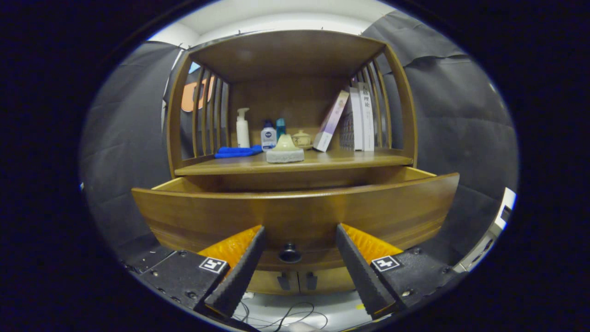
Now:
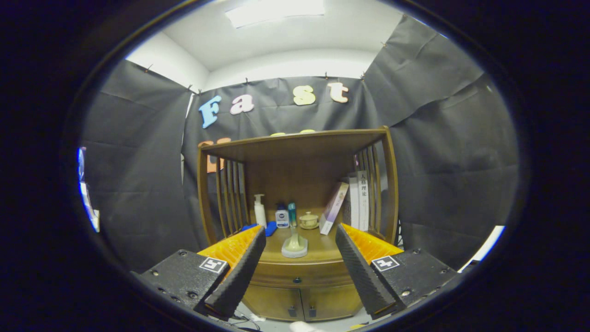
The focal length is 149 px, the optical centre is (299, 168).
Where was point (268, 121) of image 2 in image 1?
hidden
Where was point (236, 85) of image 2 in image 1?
[227, 41]
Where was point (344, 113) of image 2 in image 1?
hidden
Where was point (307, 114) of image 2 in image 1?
hidden
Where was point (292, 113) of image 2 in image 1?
hidden
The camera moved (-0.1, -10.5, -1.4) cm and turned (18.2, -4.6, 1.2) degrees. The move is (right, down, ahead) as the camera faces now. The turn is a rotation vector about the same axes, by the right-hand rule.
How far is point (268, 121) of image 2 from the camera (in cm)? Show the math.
Same point in image 1: hidden, so can't triangulate
Estimated depth ≈ 90.1 cm
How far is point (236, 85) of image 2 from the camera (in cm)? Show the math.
Same point in image 1: (227, 41)
Lens distortion: too large to triangulate
Estimated depth ≈ 94.0 cm
